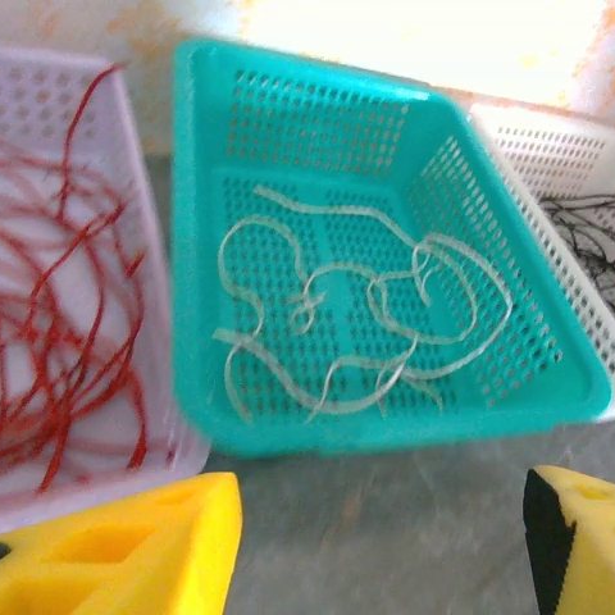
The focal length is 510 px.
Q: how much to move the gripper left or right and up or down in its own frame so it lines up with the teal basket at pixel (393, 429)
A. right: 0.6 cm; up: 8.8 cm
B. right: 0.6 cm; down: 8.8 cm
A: B
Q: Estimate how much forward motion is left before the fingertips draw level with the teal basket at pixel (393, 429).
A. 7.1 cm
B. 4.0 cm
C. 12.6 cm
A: C
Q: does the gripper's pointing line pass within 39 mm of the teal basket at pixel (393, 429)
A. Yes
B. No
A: B
